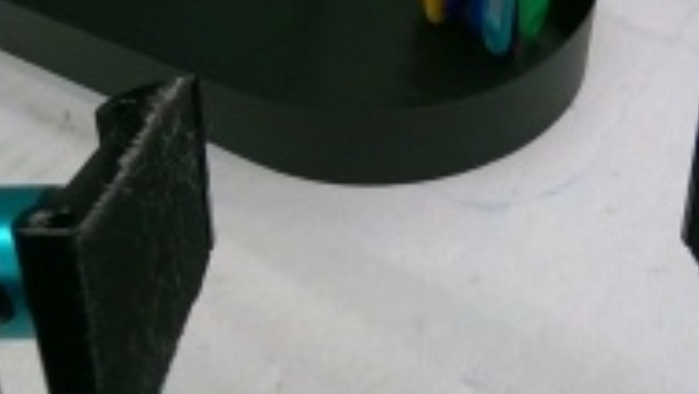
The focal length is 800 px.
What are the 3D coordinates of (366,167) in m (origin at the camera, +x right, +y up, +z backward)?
(0.005, 0.009, -0.245)

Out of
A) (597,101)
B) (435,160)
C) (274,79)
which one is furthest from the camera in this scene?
(274,79)

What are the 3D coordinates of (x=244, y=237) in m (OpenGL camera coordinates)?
(-0.031, -0.012, -0.239)

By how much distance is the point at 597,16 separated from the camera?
1.010 feet

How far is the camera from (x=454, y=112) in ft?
0.757

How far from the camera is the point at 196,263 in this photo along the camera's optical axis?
0.106 m

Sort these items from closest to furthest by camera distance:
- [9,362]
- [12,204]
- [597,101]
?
[12,204] < [9,362] < [597,101]

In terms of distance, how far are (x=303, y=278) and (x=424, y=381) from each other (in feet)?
0.156

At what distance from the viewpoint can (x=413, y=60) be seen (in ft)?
0.958

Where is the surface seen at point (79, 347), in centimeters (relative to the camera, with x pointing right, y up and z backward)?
(-2.6, -1.4, -7.7)

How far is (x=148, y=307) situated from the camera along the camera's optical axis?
3.55 inches

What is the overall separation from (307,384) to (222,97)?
0.095 meters

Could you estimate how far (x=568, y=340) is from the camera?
203 mm

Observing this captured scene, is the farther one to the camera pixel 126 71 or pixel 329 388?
pixel 126 71

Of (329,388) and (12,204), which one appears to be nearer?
(12,204)

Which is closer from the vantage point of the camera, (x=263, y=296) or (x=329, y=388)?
(x=329, y=388)

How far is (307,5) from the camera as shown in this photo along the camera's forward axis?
326 mm

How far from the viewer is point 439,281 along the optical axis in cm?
22.1

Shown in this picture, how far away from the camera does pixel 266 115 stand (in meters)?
0.242

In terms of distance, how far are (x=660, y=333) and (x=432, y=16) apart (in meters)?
0.149

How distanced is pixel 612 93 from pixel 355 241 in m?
0.110

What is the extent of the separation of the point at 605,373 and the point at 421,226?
0.068m
